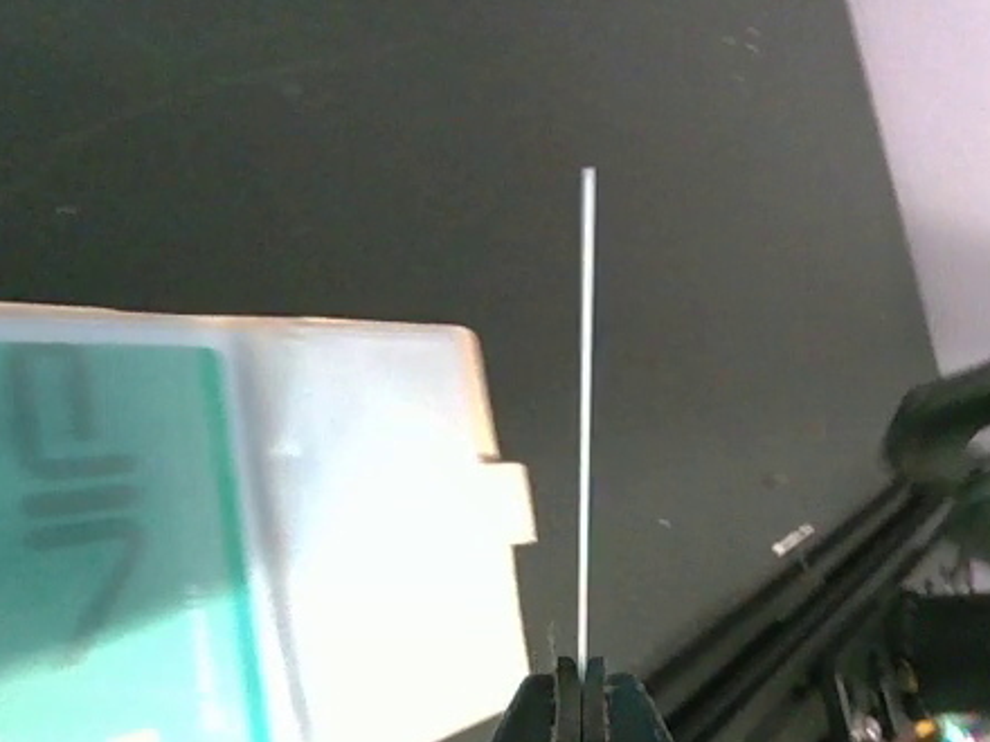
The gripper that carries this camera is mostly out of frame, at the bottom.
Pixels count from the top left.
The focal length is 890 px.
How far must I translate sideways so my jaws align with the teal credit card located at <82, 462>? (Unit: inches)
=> Probably 3.5 in left.
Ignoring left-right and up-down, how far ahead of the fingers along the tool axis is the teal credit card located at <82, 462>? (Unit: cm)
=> 6.1 cm more.
